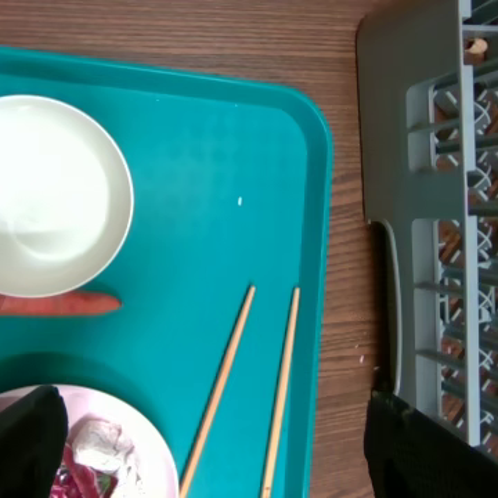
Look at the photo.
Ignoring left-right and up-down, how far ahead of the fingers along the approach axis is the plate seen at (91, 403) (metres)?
0.164 m
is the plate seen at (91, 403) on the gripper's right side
No
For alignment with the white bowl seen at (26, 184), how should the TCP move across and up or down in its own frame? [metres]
Left by 0.127 m; down by 0.020 m
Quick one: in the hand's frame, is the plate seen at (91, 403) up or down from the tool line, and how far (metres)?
Down by 0.162 m
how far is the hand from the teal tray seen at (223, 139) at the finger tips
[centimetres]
27.4 cm
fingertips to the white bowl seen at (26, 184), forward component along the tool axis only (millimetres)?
216 mm
